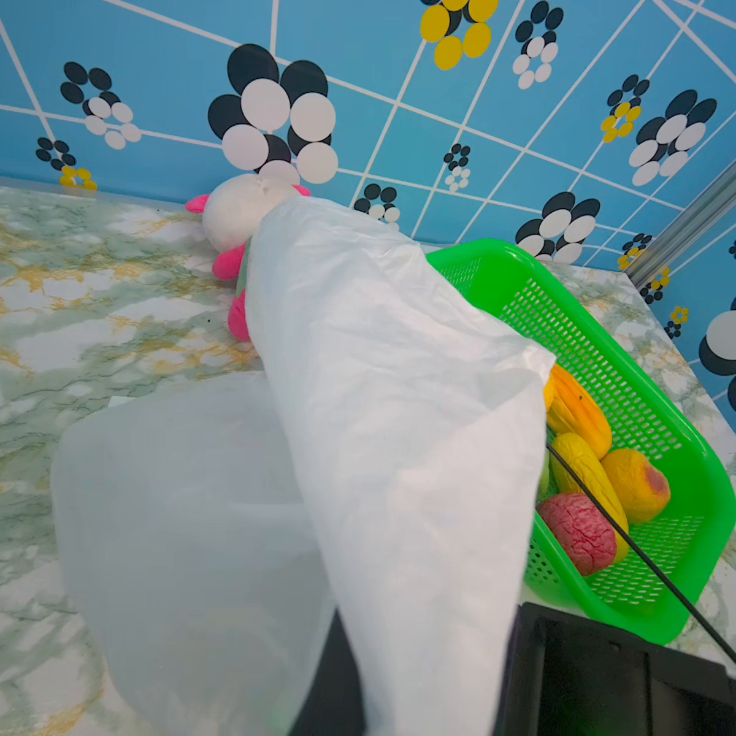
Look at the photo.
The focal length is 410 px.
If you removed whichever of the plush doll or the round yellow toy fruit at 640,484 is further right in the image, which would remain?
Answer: The plush doll.
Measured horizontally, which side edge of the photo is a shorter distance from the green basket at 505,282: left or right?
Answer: Right.
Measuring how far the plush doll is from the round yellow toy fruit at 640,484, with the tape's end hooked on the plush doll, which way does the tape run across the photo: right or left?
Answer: Right.
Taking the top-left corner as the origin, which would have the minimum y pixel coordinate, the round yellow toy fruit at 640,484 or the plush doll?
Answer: The plush doll.
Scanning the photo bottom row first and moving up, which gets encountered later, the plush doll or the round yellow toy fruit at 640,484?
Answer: The plush doll.
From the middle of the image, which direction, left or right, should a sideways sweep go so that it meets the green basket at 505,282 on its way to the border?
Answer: Right.
